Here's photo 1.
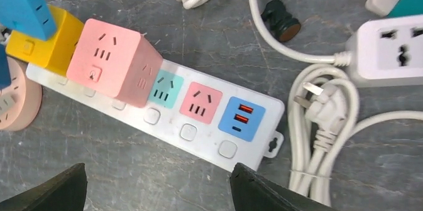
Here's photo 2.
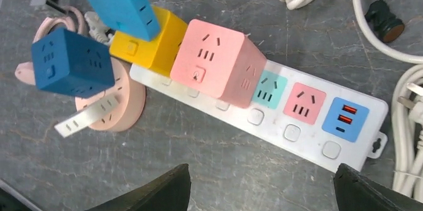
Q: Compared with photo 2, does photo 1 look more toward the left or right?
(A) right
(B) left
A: (A)
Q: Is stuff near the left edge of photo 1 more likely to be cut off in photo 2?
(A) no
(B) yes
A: (A)
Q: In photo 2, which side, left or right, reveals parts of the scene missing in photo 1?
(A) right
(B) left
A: (B)
